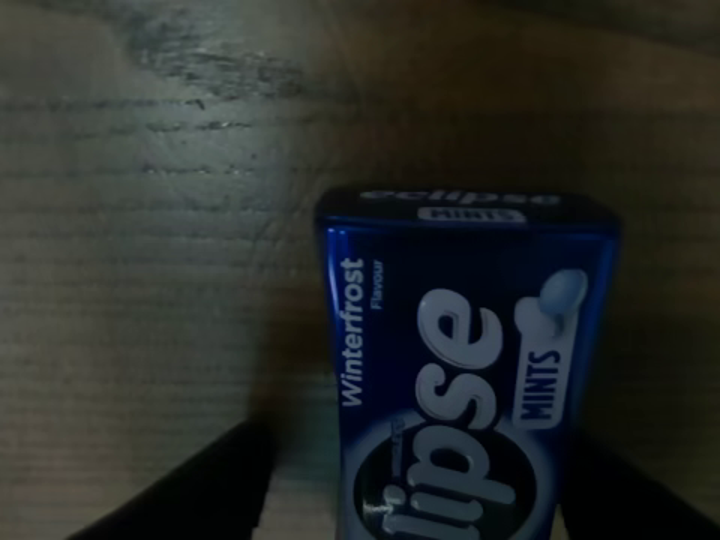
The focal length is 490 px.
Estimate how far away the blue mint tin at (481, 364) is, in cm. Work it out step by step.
Real size ≈ 3.5 cm
Endpoints: (335, 364), (588, 364)
Apparent size = 588 - 335 = 253 px
Distance = focal length · real size / apparent size = 490 · 3.5 / 253 = 6.8 cm
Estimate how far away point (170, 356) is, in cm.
9.2
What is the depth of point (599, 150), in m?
0.080
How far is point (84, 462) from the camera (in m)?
0.101
